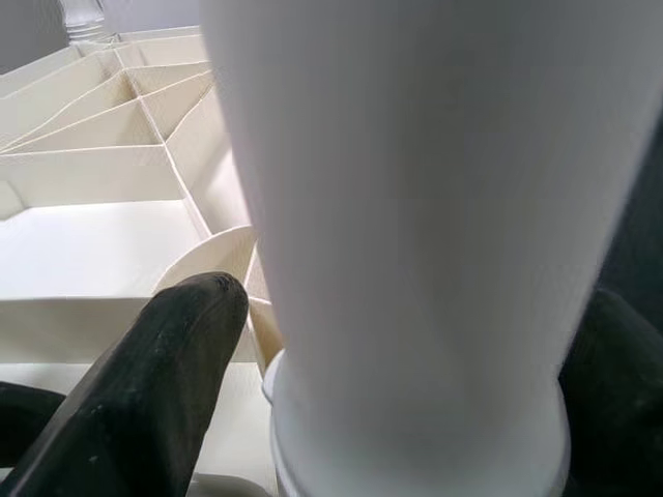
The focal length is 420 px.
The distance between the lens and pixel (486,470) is 61 mm.
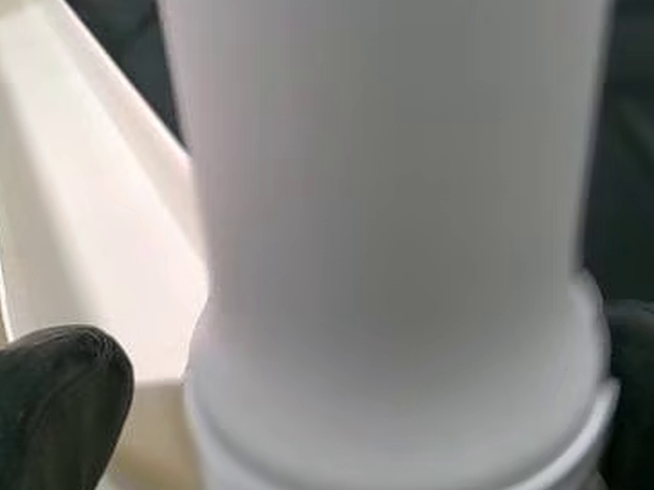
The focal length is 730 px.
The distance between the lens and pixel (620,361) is 79 mm.
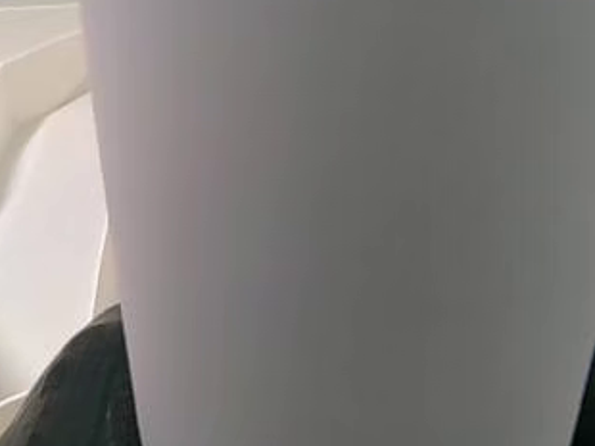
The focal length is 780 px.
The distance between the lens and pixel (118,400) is 64 mm.
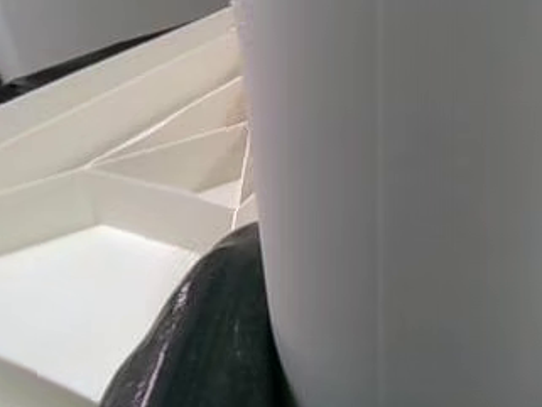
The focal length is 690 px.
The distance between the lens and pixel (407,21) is 51 mm.
